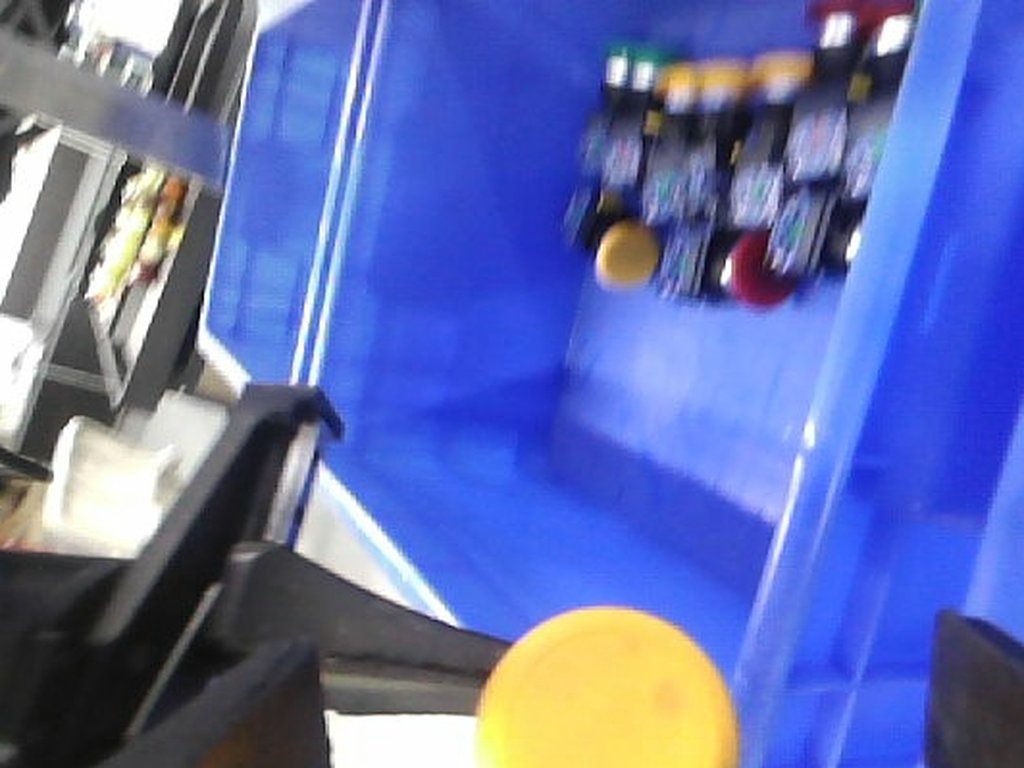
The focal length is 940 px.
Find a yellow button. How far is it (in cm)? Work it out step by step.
Pixel: (605, 740)
Edges: (478, 745), (738, 745)
Span in the image = 738 − 478 = 260 px
True span ≈ 3.9 cm
Depth = focal length × true span / span in the image = 940 × 3.9 / 260 = 14.1 cm
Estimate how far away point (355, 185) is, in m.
0.54
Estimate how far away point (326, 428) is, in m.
0.24
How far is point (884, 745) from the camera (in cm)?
23.8
